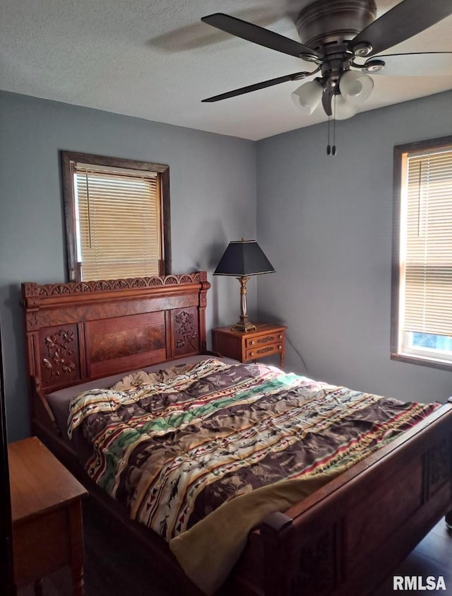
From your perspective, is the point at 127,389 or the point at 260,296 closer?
the point at 127,389

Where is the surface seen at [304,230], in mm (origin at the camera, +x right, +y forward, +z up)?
(685, 3773, 595)

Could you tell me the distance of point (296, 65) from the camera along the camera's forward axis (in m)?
2.33

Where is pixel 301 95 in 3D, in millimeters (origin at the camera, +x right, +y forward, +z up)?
(331, 1875, 881)

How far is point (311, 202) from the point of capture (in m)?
3.69

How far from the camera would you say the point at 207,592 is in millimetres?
1419

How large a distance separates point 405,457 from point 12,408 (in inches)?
92.7

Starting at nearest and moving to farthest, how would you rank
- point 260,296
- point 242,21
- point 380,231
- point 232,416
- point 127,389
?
1. point 242,21
2. point 232,416
3. point 127,389
4. point 380,231
5. point 260,296

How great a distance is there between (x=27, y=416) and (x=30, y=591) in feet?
3.81

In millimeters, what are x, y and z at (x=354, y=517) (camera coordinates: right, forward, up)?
(453, 1520, -776)

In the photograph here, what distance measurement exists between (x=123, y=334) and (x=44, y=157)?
1.31 metres

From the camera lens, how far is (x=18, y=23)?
1827mm

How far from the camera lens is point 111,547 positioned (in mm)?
2133

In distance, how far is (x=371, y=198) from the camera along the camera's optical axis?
3.28m

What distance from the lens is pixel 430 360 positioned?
10.0ft

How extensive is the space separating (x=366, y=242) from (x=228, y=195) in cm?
130

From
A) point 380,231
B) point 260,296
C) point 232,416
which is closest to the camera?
point 232,416

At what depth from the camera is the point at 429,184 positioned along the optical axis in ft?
9.82

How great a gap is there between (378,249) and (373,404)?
1.39m

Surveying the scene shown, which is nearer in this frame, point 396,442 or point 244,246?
point 396,442

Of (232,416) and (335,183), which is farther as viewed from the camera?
(335,183)

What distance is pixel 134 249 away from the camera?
332cm

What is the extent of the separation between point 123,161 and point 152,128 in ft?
1.33
